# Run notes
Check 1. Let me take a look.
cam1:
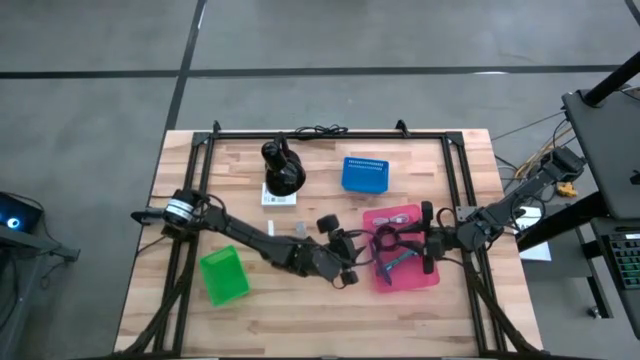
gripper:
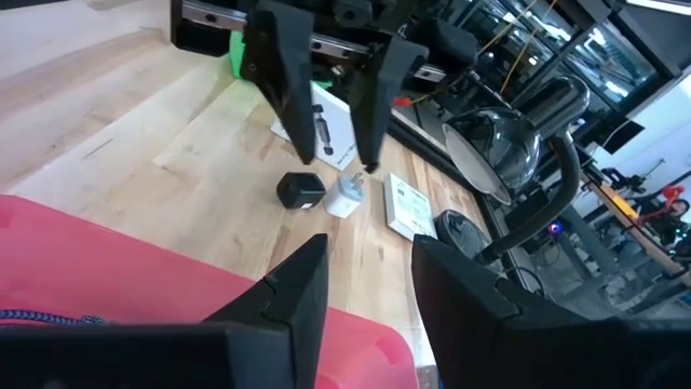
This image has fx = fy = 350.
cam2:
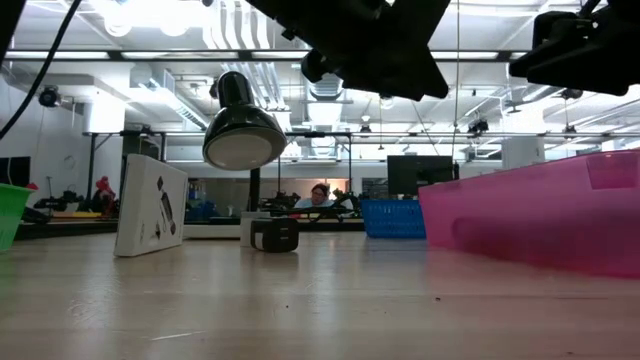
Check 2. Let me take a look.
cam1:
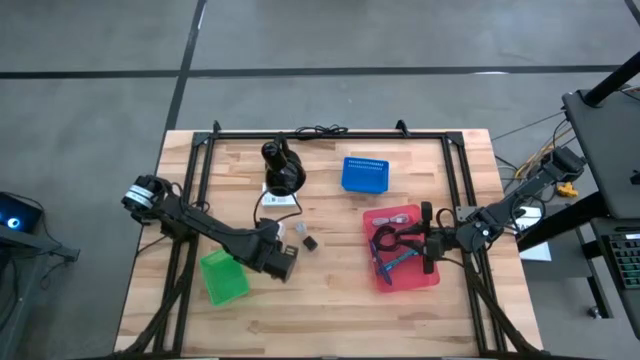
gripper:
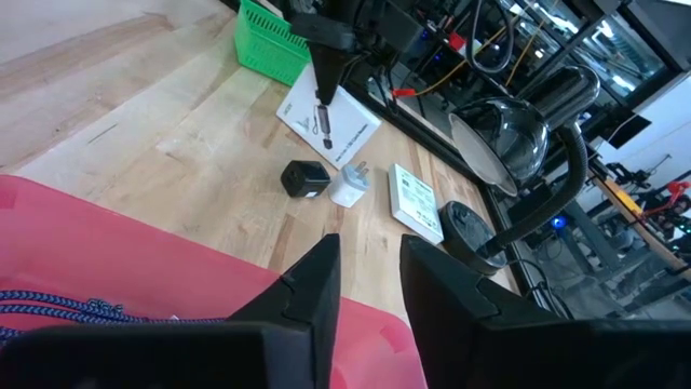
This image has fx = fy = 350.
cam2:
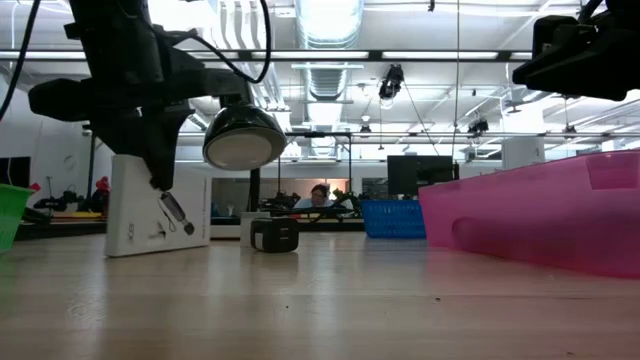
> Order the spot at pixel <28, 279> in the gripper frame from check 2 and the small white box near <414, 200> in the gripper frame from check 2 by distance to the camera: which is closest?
the spot at pixel <28, 279> in the gripper frame from check 2
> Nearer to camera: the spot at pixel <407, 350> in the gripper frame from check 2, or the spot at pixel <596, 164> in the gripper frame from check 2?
the spot at pixel <407, 350> in the gripper frame from check 2
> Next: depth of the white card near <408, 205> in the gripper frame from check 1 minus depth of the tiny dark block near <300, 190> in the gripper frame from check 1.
0.148m
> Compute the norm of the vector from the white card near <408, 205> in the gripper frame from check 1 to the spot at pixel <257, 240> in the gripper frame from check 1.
0.258m
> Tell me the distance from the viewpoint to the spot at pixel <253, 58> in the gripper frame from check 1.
0.200m
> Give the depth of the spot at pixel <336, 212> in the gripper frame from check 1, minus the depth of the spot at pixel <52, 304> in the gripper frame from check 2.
0.240m
